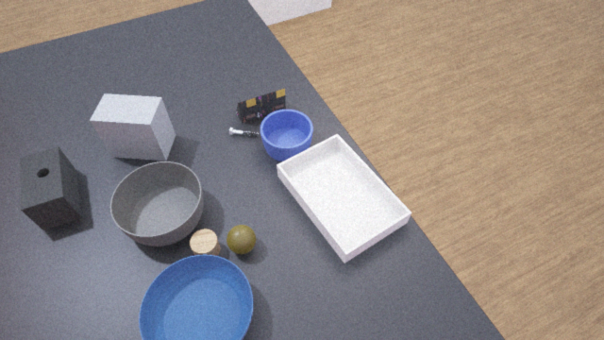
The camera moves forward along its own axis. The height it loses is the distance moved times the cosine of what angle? 36 degrees
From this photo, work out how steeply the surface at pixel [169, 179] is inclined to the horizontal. 70 degrees
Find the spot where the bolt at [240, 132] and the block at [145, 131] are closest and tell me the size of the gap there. 3.9 inches
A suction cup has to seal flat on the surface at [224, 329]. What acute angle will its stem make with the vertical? 0 degrees
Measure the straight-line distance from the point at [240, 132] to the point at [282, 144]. 3.2 inches
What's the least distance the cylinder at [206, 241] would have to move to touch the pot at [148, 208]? 0.5 inches
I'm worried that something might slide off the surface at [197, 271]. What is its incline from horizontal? 48 degrees
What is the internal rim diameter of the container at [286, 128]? 3.3 inches
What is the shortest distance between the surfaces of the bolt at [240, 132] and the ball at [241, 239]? 7.6 inches
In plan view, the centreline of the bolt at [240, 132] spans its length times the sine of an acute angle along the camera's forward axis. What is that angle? 10 degrees
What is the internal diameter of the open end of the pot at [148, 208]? 5.0 inches
